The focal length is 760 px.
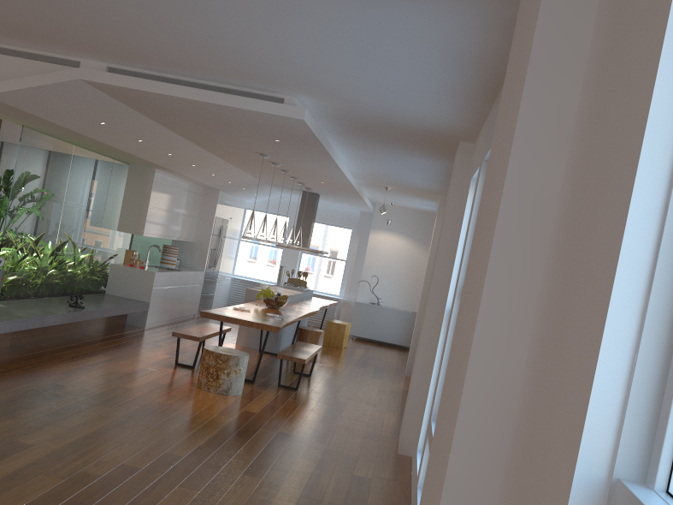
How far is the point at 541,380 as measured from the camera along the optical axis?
1.48m

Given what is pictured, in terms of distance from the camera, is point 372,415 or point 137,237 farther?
point 137,237

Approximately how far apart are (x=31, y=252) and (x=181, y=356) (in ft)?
6.82

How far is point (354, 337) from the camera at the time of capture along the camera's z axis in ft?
49.3

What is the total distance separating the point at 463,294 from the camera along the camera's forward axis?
2.30 metres

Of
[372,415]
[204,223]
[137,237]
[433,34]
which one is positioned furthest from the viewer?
[204,223]

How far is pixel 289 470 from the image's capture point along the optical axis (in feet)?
17.6

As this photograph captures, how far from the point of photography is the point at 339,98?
18.5 feet

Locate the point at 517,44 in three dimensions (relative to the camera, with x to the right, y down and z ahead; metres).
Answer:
(0.51, -0.59, 2.16)

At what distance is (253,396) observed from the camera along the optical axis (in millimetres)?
7615

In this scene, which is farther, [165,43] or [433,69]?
[165,43]

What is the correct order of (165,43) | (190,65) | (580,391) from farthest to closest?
1. (190,65)
2. (165,43)
3. (580,391)

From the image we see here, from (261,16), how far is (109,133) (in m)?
4.44

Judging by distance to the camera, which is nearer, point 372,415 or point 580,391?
point 580,391

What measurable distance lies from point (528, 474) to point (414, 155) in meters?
6.49

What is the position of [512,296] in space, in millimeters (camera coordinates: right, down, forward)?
(400, 100, 1712)

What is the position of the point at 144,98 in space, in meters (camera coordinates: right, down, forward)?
(-1.59, -1.27, 6.35)

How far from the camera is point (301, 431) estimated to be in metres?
6.54

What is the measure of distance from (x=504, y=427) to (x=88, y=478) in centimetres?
342

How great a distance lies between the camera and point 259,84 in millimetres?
5723

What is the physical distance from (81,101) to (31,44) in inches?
29.0

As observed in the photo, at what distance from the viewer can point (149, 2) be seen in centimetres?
413

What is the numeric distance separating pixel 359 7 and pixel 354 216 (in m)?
12.2
